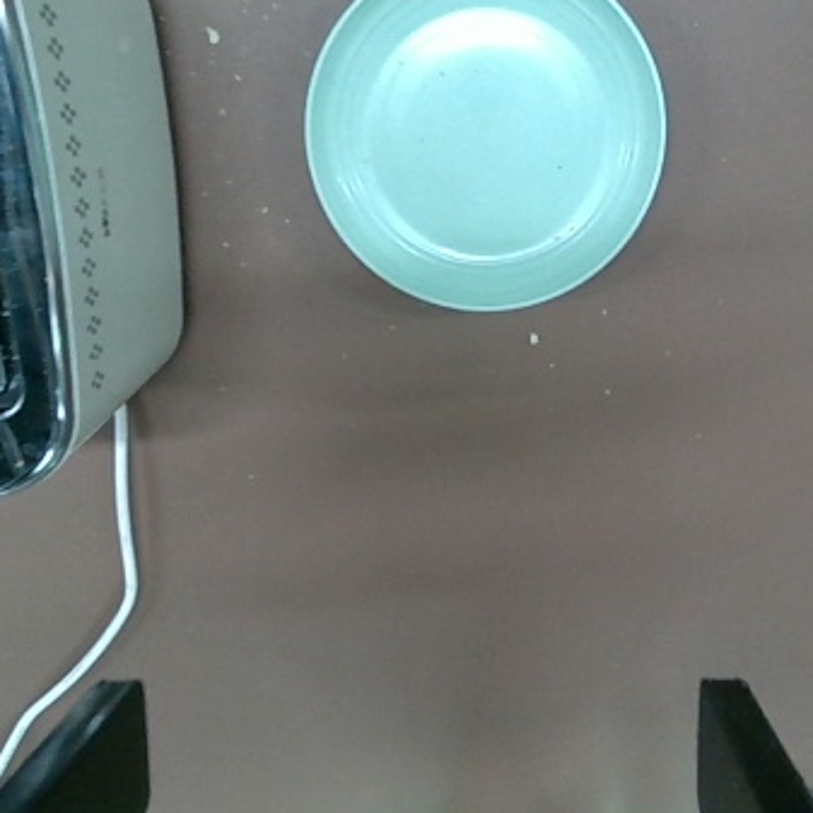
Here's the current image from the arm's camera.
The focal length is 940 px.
Give me the range from the camera to the mint-green plate at (483, 126). Use cm. Number only. 53.2
My hand camera: how far up or down to the mint-green plate at (483, 126) from my aim, in cm? Number only. Count down as positive. -15.4
sideways offset the mint-green plate at (483, 126) vs gripper
Use cm. Number only. Use signs: + is right. 0.9
